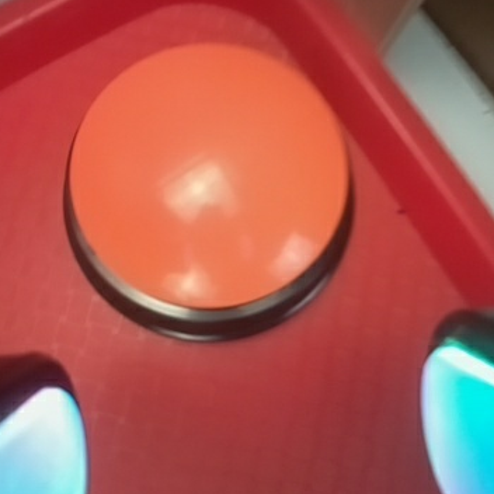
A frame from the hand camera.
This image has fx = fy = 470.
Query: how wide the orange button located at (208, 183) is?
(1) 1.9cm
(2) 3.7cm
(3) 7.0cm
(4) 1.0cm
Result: 3
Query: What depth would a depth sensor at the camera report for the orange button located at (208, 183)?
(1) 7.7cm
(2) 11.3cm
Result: 2
